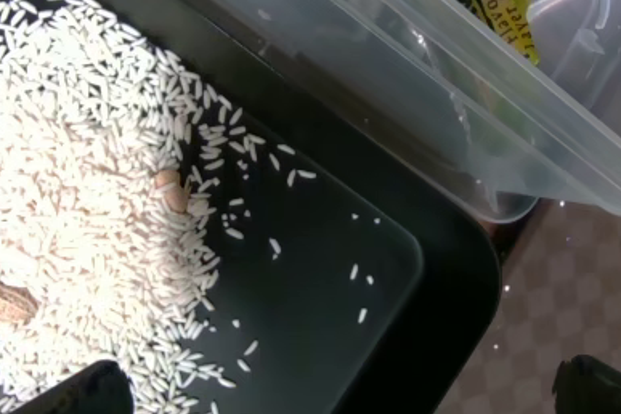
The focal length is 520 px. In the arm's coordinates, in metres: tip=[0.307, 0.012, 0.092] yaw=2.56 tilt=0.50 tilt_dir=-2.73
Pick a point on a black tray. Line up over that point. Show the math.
Black tray: pixel (352, 379)
Going straight down, the gripper lands at: (258, 284)
Offset right in the image ~ 0.037 m
Offset up in the image ~ -0.039 m
Image right, in the arm's axes = (cos(yaw), sin(yaw)) = (cos(2.56), sin(2.56)) = (-0.836, 0.549)
Image up, in the arm's axes = (-sin(yaw), cos(yaw)) = (-0.549, -0.836)
Move = offset right * image right + offset up * image up = 0.037 * (-0.836, 0.549) + (-0.039) * (-0.549, -0.836) = (-0.010, 0.053) m
Target = tip + move = (0.307, 0.012) + (-0.010, 0.053) = (0.297, 0.065) m
Length of the move = sqrt((-0.010)**2 + 0.053**2) = 0.054 m
Lined up to begin with (within 0.02 m)? 0.054 >= 0.02, so no
